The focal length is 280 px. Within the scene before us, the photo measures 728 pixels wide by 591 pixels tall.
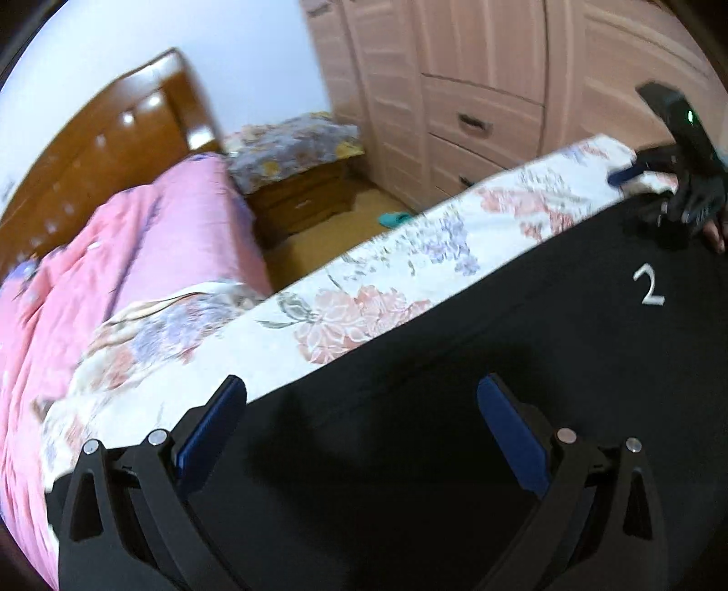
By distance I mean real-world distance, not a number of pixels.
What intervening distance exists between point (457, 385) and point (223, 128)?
1468 millimetres

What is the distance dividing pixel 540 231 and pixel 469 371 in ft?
0.46

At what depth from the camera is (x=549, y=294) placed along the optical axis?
148 mm

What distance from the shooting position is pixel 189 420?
0.244ft

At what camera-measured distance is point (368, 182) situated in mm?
1452

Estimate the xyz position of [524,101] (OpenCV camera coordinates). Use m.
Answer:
(0.345, -0.424, 0.412)

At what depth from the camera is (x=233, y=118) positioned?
41.21 inches

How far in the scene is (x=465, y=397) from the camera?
13.1 cm

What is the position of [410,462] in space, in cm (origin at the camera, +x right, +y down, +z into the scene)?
(2.3, 7.9, 12.0)

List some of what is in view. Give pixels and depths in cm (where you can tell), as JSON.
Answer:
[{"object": "floral cover", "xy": [295, 149], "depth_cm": 97.7}, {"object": "pink quilt", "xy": [113, 273]}, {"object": "floral bedsheet", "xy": [364, 290], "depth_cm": 18.9}, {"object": "wooden headboard", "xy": [113, 145]}, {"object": "teal slipper", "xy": [393, 219]}, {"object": "small white logo", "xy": [650, 286]}]

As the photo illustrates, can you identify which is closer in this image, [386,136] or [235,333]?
[235,333]

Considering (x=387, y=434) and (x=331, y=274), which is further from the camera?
(x=331, y=274)

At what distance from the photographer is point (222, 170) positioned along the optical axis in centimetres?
83.2

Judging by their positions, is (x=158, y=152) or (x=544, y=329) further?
(x=158, y=152)

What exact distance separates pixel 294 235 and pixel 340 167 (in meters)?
0.40

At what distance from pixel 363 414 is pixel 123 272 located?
672mm

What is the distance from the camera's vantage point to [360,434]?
131 millimetres

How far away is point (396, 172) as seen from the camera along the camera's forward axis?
1103mm
